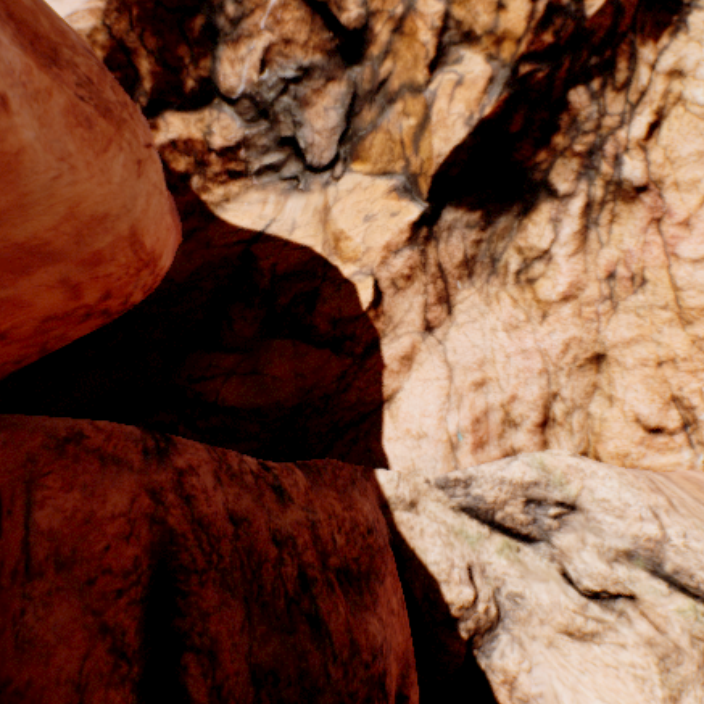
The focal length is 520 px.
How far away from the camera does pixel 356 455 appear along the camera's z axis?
10.9 meters

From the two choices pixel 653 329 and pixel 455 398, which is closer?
pixel 455 398

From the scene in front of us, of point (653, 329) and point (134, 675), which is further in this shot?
point (653, 329)

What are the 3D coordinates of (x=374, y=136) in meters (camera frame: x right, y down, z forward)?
(0.60, -5.95, 13.98)

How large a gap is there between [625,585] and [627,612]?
1.59 feet

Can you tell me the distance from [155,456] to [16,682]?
3087 mm

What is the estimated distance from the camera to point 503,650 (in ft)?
31.5

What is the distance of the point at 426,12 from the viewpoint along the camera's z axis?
39.8 feet

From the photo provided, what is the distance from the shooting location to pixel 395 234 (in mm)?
12867

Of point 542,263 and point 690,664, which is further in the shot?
point 542,263

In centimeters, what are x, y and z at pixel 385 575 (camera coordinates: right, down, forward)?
(48, 323, 762)

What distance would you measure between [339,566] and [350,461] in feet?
12.5

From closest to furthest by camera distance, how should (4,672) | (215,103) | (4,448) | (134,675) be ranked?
(4,672), (134,675), (4,448), (215,103)

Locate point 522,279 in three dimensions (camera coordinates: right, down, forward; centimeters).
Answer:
(453, -196, 1382)

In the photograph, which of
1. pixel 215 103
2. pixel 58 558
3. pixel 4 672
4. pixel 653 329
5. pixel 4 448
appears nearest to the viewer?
pixel 4 672

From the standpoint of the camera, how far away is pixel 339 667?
6.15 meters

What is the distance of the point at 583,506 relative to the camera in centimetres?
966

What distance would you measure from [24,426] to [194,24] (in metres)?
12.5

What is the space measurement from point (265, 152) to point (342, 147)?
8.06 ft

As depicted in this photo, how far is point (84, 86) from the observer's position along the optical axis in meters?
4.97

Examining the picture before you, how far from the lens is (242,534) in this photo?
6735 mm

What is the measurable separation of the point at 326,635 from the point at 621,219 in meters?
11.9

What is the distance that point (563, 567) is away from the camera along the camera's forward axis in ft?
31.8
